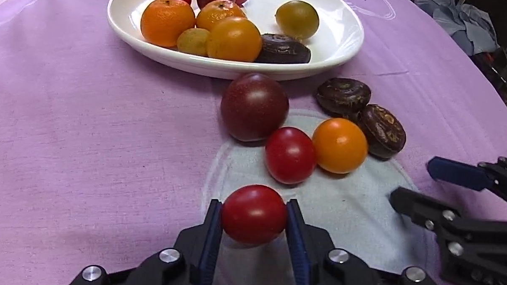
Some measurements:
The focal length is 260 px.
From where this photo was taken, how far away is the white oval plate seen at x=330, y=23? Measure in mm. 260 millimeters.
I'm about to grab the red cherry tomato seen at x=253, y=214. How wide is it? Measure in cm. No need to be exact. 3 centimeters.
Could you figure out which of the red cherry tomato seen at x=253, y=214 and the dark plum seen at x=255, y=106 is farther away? The dark plum.
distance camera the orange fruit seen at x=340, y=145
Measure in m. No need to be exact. 0.14 meters.
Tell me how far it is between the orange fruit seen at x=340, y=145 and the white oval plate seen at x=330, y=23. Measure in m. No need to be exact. 0.18 meters.
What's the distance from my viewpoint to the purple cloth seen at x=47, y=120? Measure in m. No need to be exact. 0.14 meters.
